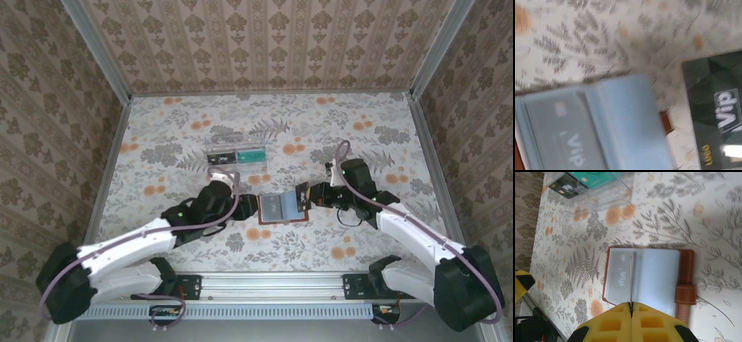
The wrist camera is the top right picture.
Prompt: Can you tell how much farther the camera is from the spot at pixel 652,155 than from the spot at pixel 571,127 in inches? Leave out the unit.
Response: 1.5

Prompt: how far is it the spot at pixel 571,127 to the dark credit card at 728,120
(Unit: inches) Leave out the unit.
Response: 4.6

Prompt: is the dark credit card at 728,120 nearer to camera compared to the spot at pixel 651,68
Response: yes

Prompt: From where this photo was taken, how far away is the spot at pixel 724,85 in inches? Leave out the unit.
Response: 8.8

Prompt: Would you say the spot at pixel 607,29 sits under 9 inches away from the camera?
Response: no

Prompt: Camera distance of the spot at pixel 525,117 in inches? Leave out the unit.
Response: 7.9

Prompt: How far apart, point to point, are the spot at pixel 525,117 and the spot at pixel 607,29 in inches? Leave out the unit.
Response: 5.4

Prompt: Tell me if the spot at pixel 521,97 is beyond 13 inches from the camera.
Response: no

